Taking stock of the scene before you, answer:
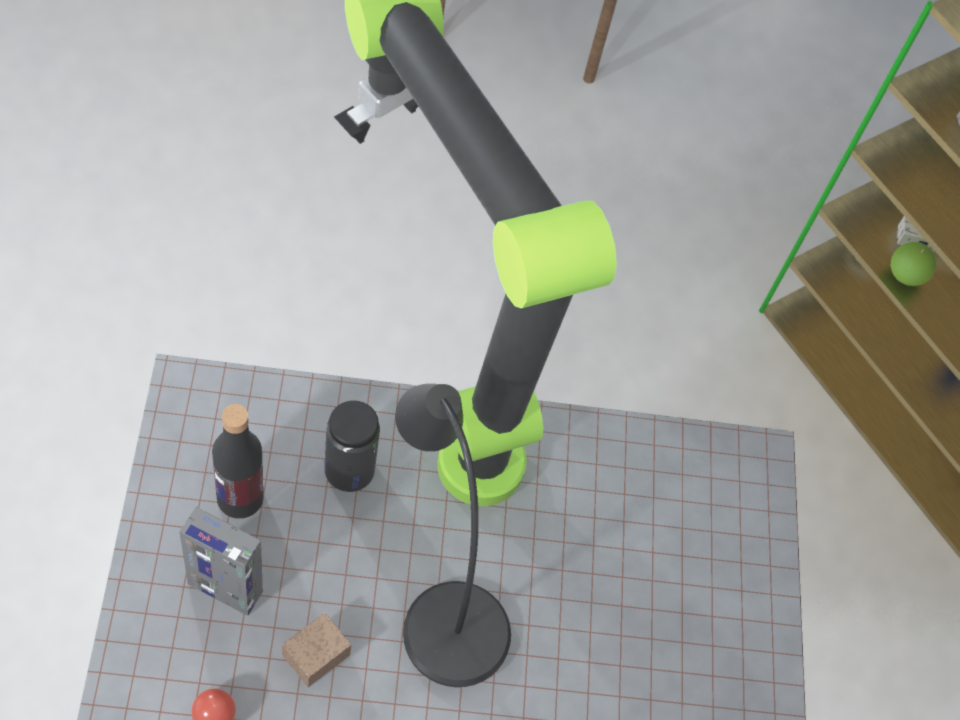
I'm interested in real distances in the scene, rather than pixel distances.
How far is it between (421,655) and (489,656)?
0.08 m

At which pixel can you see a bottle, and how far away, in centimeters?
[238, 465], 171.5 centimeters

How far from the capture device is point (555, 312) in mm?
1480

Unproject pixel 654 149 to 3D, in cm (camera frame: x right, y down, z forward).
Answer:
(40.6, -48.9, 333.3)

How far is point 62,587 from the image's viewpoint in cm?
265.1

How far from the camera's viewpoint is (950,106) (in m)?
2.47

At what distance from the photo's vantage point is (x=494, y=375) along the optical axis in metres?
1.63

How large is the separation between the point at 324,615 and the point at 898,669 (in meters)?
1.45

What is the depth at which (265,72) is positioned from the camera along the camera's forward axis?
3309 mm

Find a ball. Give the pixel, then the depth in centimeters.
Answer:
(213, 705), 166.9 centimeters

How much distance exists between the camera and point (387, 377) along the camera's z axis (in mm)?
2951

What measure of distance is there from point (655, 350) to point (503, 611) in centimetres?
134.4

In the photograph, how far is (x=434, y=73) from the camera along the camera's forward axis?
1.60m

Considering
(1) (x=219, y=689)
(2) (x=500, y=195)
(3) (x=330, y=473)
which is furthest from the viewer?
(3) (x=330, y=473)

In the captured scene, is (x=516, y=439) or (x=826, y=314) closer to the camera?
(x=516, y=439)

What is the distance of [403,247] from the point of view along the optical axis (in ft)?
10.22

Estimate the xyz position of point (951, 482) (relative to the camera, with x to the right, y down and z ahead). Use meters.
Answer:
(0.977, 0.254, 2.969)

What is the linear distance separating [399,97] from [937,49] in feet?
7.20

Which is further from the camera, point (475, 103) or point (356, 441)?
point (356, 441)
